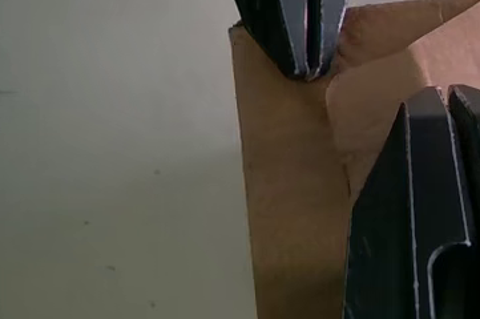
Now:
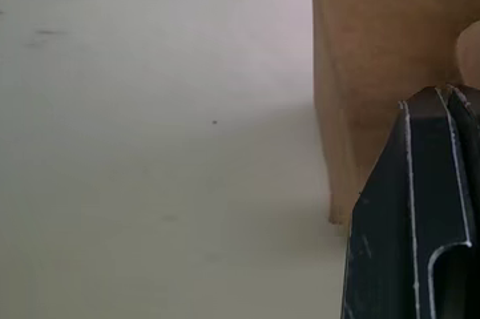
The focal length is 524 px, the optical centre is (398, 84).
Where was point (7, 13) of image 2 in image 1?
out of view
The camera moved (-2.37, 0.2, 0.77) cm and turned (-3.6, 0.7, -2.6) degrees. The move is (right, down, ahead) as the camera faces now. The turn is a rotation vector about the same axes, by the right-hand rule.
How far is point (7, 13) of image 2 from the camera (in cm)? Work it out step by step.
Match in image 1: out of view, so can't triangulate
Estimated depth: about 15.1 cm
